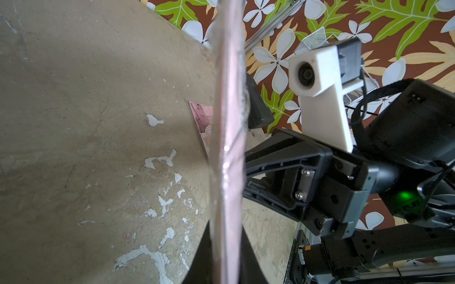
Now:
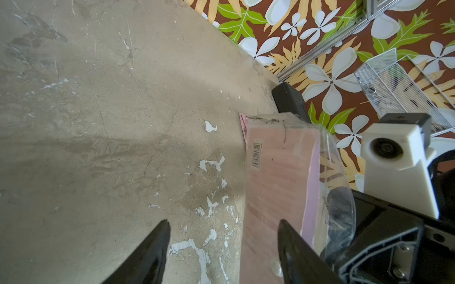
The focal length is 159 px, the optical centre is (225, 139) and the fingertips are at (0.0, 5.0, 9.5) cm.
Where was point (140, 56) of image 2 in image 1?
[39, 42]
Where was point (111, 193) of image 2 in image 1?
[12, 222]
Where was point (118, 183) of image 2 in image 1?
[23, 207]
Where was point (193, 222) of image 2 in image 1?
[143, 226]
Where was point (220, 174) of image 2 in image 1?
[172, 169]
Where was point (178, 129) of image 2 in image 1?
[111, 128]
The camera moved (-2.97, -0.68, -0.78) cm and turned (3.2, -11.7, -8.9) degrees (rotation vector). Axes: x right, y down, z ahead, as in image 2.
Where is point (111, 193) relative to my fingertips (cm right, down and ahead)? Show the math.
Same point in image 1: (12, 222)
Lens distortion: small
Without the rotation = (12, 222) rotated by (-3.2, 11.7, 8.9) degrees = (73, 189)
Shift in x = 73 - 111 = -38 px
Pixels from centre = 73 - 225 = -152 px
Depth = (focal length * move right - pixels from centre * move ahead) / shift = (159 * (-2.97) - (-152) * (-0.78)) / (-38) = (-472.23 - 118.56) / (-38) = -590.79 / (-38) = 15.5 cm
Right of the camera: about -11.1 cm
Down from the camera: about 5.0 cm
From the fingertips = (right, down, depth) - fingertips = (-11.1, 5.0, 15.5) - (0.0, 5.0, 9.5) = (-11.1, 0.0, 6.0) cm
Would the fingertips close on that exact spot? no
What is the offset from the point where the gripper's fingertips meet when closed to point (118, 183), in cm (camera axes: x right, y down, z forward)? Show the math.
Same point in image 1: (23, 207)
Lens distortion: small
Without the rotation = (23, 207) rotated by (-3.2, 11.7, 8.9) degrees = (82, 179)
Shift in x = 82 - 118 = -36 px
Pixels from centre = 82 - 225 = -143 px
Depth = (focal length * move right - pixels from centre * move ahead) / shift = (159 * (-2.97) - (-143) * (-0.78)) / (-36) = (-472.23 - 111.54) / (-36) = -583.77 / (-36) = 16.2 cm
Right of the camera: about -10.9 cm
Down from the camera: about 4.1 cm
From the fingertips = (right, down, depth) - fingertips = (-10.9, 4.1, 16.2) - (0.0, 5.0, 9.5) = (-10.9, -0.9, 6.7) cm
Would the fingertips close on that exact spot? no
